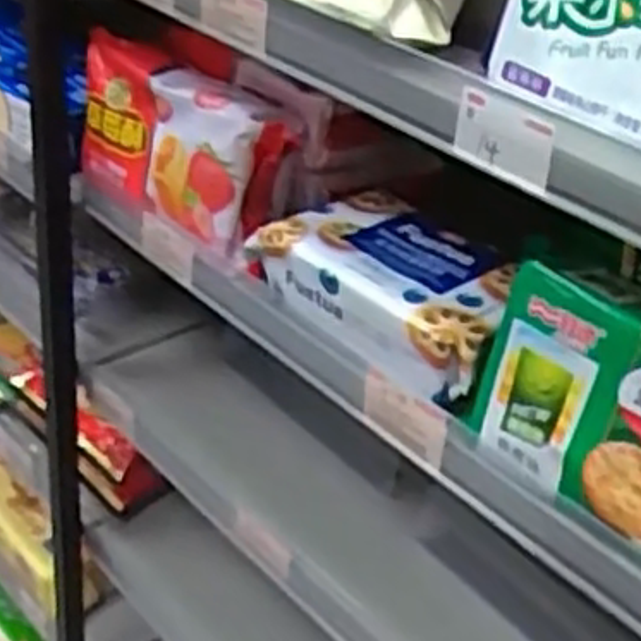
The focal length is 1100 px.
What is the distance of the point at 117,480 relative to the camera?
3.132 ft

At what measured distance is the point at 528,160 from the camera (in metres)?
0.457

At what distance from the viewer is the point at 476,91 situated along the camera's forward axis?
0.469m

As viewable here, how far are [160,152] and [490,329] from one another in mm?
243

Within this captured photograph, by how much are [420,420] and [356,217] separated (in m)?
0.135

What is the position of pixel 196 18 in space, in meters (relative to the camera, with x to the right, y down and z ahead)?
(-0.068, -0.167, 0.594)

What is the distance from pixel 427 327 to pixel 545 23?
0.526ft

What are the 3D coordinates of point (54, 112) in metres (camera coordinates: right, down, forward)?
(-0.188, -0.147, 0.763)

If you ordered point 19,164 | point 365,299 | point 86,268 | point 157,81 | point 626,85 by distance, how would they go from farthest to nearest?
point 86,268 > point 19,164 > point 157,81 > point 365,299 > point 626,85

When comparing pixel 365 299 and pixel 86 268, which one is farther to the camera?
pixel 86 268

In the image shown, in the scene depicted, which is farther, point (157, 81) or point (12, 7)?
point (12, 7)

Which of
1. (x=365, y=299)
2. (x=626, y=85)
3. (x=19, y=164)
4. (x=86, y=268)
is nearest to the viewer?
(x=626, y=85)

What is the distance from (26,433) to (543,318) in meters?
0.653

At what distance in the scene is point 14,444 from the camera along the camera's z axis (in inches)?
40.47

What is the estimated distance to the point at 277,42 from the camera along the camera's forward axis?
550 mm

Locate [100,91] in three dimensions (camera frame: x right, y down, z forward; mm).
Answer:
(-144, -150, 708)

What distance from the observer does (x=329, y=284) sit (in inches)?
23.37

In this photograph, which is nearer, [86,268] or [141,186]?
[141,186]

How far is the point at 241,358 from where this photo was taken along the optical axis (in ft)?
2.910

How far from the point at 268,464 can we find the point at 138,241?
194 mm

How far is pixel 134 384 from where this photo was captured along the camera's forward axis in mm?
849

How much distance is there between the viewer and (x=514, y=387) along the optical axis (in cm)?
52.7

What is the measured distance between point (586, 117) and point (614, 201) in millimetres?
44
